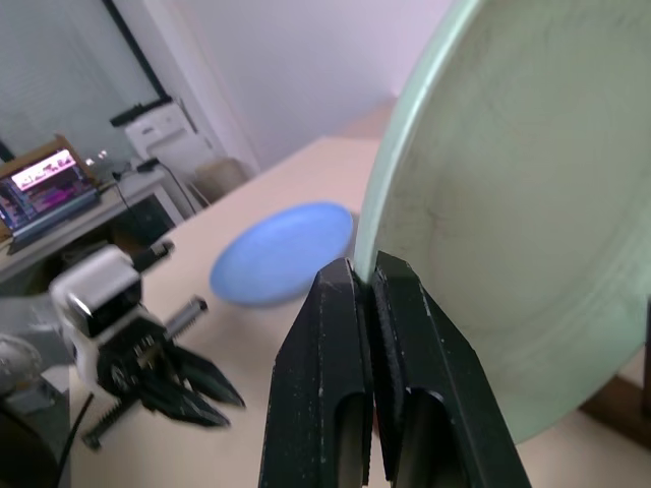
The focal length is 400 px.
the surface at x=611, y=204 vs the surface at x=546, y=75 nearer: the surface at x=546, y=75
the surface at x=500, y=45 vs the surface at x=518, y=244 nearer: the surface at x=500, y=45
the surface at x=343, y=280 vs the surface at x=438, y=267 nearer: the surface at x=343, y=280
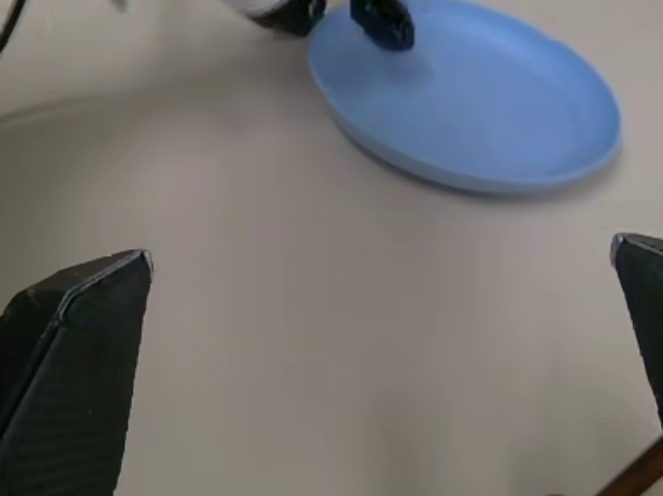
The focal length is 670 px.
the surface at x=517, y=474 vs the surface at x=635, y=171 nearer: the surface at x=517, y=474
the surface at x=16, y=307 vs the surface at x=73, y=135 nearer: the surface at x=16, y=307
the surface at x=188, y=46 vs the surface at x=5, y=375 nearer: the surface at x=5, y=375
